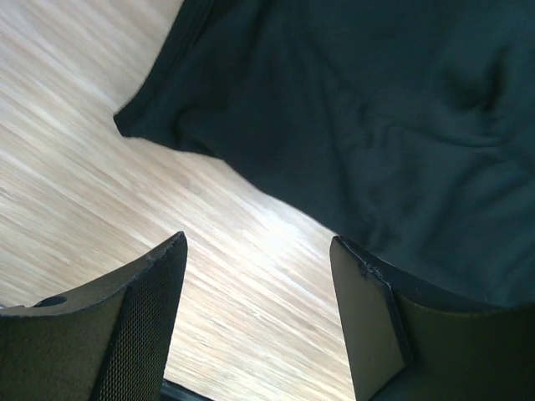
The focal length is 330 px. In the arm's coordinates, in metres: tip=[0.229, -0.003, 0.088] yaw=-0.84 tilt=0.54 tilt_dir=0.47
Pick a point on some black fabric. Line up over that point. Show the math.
Black fabric: pixel (381, 116)
Going straight down, the gripper lands at: (245, 192)
Error right in the picture ≈ 0.087 m
Error up in the picture ≈ 0.049 m
Picture right, in the arm's axes = (cos(yaw), sin(yaw)) = (cos(-0.84), sin(-0.84)) = (0.667, -0.745)
Picture up, in the arm's axes = (-sin(yaw), cos(yaw)) = (0.745, 0.667)
Move = error right * picture right + error up * picture up = 0.087 * (0.667, -0.745) + 0.049 * (0.745, 0.667) = (0.095, -0.032) m
Goal = tip + move = (0.229, -0.003) + (0.095, -0.032) = (0.324, -0.035) m
Distance to move = sqrt(0.095^2 + (-0.032)^2) = 0.100 m
Already lined up (within 0.02 m)? 0.100 >= 0.02, so no
